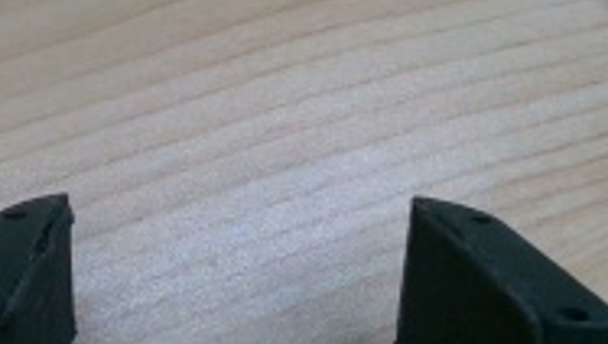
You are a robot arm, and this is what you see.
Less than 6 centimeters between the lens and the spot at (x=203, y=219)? no
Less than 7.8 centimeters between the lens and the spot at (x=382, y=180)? no
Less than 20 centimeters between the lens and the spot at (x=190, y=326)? yes
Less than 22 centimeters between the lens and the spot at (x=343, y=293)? yes
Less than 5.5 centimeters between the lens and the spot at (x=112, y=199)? no
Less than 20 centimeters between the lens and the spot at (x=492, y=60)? yes
